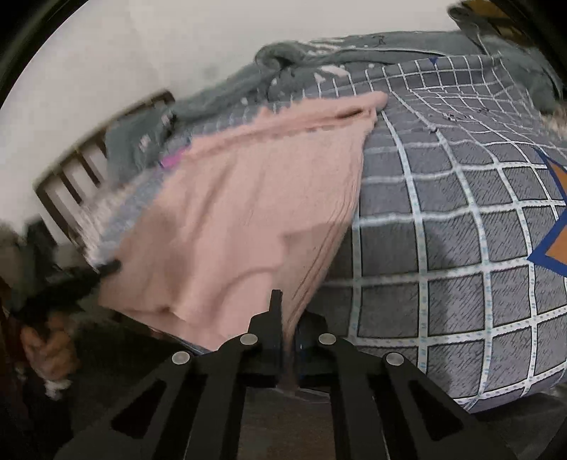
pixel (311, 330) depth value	85 mm
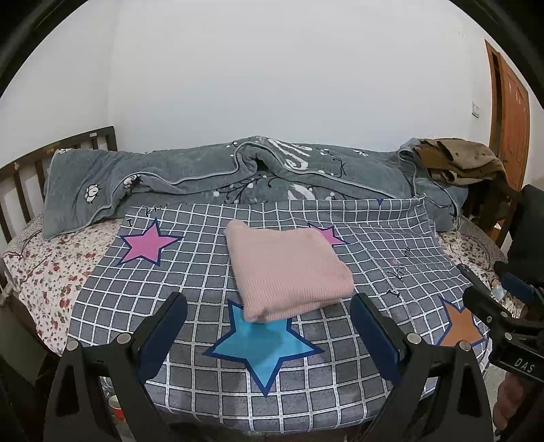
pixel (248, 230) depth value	489 mm
